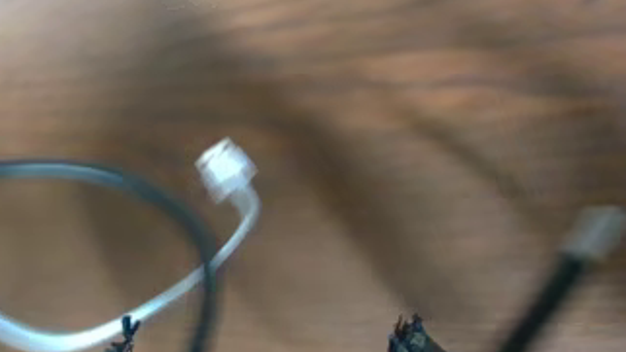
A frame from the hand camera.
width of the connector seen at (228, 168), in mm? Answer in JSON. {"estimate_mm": 22}
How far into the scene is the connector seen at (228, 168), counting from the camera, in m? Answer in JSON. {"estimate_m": 0.275}
